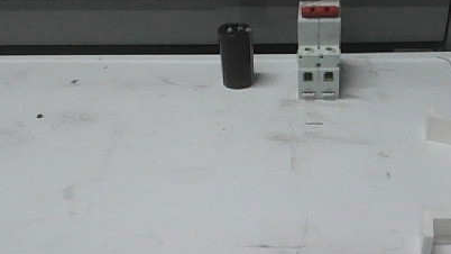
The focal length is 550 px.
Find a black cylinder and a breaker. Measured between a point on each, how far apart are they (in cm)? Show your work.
Black cylinder: at (236, 54), depth ≈ 47.9 cm
Breaker: at (320, 51), depth ≈ 45.5 cm
Gap in the image plane ≈ 7.1 cm
Depth gap = 47.9 − 45.5 = 2.4 cm
Distance = √(gap in the image plane² + depth gap²) = √(7.1² + 2.4²) = 7.5 cm
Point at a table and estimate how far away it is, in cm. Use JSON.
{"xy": [121, 215], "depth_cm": 36.4}
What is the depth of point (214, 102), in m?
0.481
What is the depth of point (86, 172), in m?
0.406
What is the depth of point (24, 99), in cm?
49.8
